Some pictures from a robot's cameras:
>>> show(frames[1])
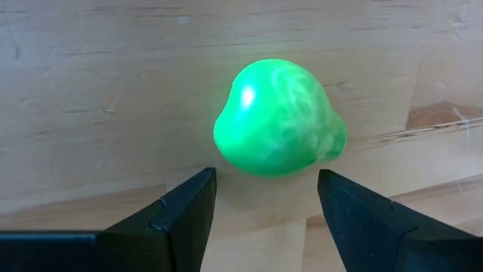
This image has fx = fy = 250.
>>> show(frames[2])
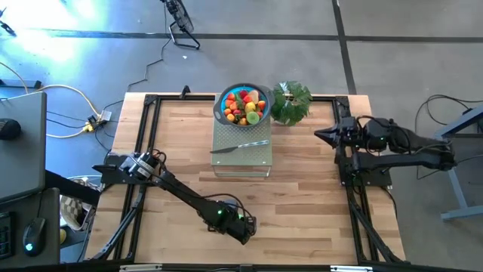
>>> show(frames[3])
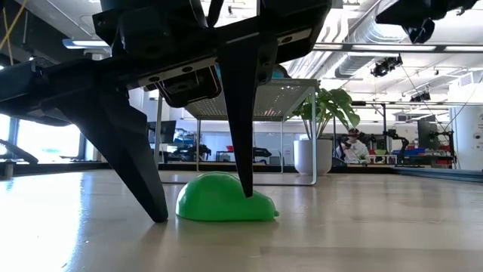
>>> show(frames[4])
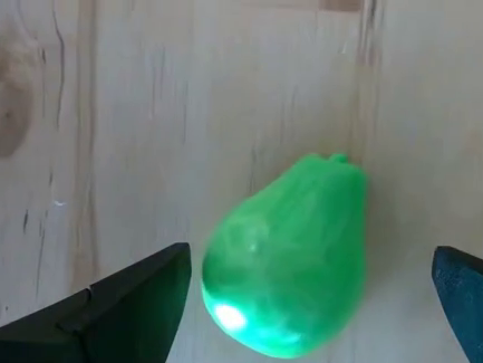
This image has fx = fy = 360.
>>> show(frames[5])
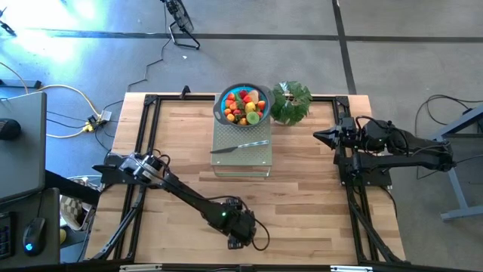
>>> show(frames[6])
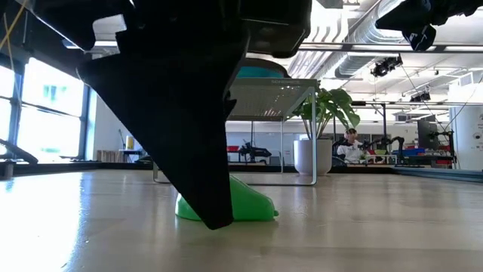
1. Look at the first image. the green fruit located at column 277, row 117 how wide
0.045 m
